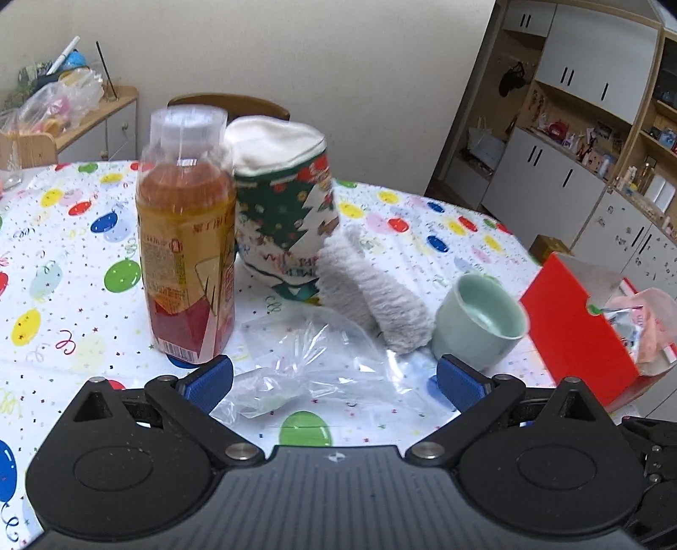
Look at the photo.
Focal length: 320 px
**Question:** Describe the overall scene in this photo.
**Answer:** A table with a festive, balloon-patterned cloth holds a drink bottle, a Christmas-themed container, a fuzzy grey cloth item, a pale green cup and clear plastic. A black gripper with blue pads reaches in from the bottom, and an open red box sits at the right. White cabinets and shelves with wood trim stand in the background.

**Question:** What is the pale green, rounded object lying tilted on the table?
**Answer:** A cup

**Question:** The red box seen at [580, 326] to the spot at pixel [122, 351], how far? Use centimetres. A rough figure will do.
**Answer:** Roughly 48 cm.

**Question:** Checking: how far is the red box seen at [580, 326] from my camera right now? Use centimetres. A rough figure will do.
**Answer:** Roughly 30 cm.

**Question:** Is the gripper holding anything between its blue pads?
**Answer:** No, the gripper is open and its pads are not gripping anything.

